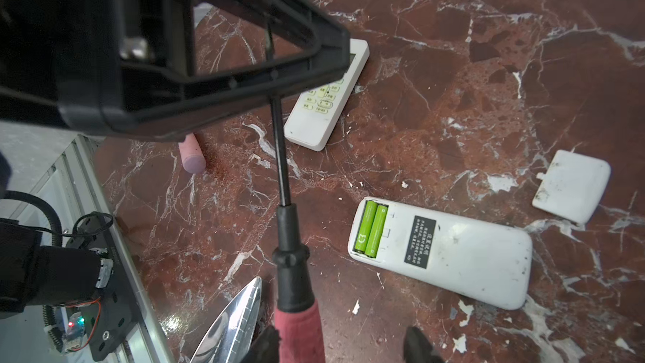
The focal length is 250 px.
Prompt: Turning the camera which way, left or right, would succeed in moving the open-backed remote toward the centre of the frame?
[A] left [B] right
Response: [B]

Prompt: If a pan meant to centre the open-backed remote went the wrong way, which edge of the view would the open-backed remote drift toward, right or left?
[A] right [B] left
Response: [A]

